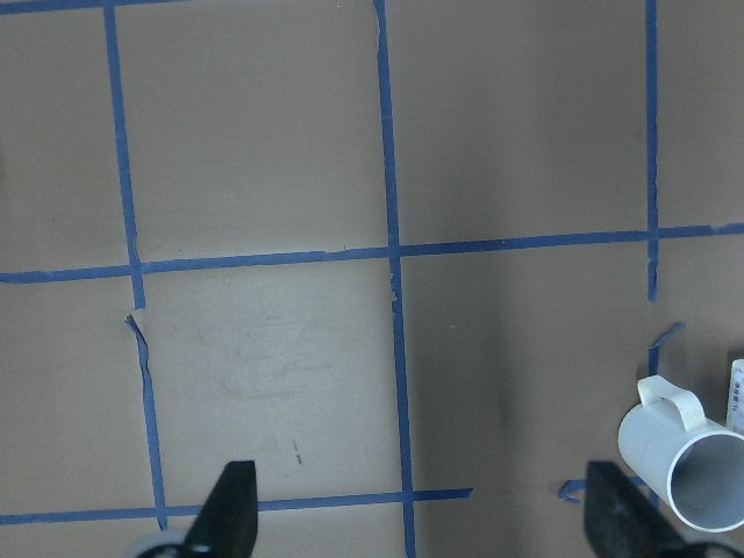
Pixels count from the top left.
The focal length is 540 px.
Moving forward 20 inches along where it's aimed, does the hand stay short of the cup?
No
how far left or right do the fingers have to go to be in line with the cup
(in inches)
Roughly 8.8 inches to the right.
